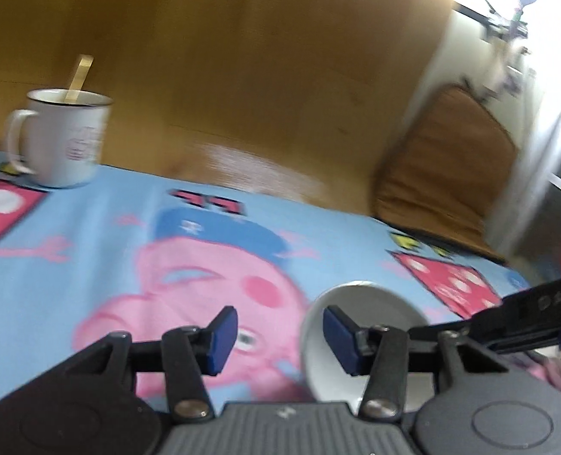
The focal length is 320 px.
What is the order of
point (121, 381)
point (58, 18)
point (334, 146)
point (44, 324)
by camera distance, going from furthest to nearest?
point (334, 146) → point (58, 18) → point (44, 324) → point (121, 381)

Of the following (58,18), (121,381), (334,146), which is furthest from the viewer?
(334,146)

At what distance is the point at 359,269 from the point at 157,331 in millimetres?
224

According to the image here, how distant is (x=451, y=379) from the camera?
0.210ft

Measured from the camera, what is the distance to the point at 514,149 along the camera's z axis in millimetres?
600

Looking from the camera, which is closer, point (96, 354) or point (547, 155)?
point (96, 354)

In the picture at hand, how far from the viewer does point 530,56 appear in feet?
1.587

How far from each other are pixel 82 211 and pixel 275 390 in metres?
0.217

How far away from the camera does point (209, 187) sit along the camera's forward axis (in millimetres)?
374

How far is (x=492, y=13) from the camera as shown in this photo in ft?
1.326

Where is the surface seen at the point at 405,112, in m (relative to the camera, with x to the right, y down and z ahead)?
(0.211, -0.196, 0.490)

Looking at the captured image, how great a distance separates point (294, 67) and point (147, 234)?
0.991 feet

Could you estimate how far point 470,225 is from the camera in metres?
0.652

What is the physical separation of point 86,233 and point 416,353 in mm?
239

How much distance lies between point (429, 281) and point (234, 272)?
0.835 ft

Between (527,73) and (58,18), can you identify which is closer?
(58,18)

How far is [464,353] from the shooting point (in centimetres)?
7.9

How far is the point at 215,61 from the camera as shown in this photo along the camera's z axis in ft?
1.215

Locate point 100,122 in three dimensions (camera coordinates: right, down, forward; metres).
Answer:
(-0.180, -0.106, 0.271)

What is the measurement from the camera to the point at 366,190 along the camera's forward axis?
54.8 cm

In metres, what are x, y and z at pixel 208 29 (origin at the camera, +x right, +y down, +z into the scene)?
(-0.092, -0.253, 0.343)

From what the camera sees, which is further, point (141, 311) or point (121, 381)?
point (141, 311)

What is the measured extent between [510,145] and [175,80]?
70.1 cm
